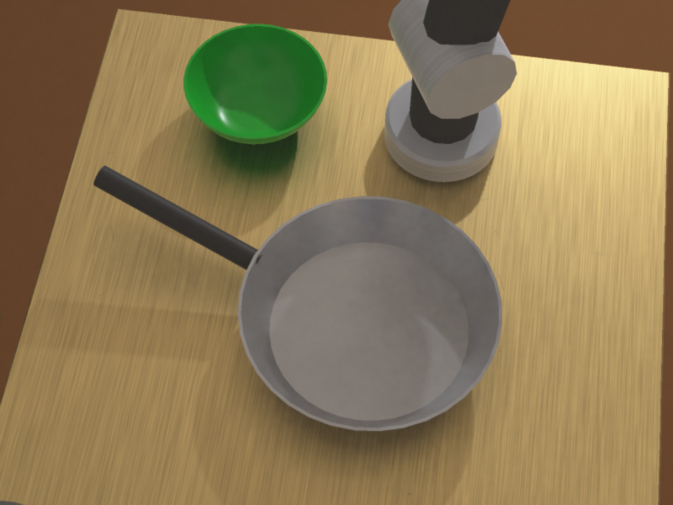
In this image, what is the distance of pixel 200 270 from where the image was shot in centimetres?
126.2

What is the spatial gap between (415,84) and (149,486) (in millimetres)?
446

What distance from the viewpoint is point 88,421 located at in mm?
1184

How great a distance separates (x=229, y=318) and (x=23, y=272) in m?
1.142

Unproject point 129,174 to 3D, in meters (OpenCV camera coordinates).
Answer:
(-0.208, -0.078, 1.317)

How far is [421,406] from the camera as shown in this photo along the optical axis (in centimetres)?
118.7

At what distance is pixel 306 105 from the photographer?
134.0 cm

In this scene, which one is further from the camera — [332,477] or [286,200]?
[286,200]

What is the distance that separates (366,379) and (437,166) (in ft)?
0.751

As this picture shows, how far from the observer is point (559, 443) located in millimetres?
1174

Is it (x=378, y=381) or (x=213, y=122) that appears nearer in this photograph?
(x=378, y=381)

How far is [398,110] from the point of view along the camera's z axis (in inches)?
51.75

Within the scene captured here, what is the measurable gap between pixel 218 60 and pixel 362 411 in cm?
40.9

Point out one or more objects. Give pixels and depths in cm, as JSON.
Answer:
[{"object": "bowl", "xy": [255, 82], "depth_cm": 137.0}]

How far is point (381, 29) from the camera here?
256.2 cm

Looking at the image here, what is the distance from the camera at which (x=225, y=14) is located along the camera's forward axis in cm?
258.0

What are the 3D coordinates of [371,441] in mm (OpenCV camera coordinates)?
(31, 169, 1175)

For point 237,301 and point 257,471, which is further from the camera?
point 237,301
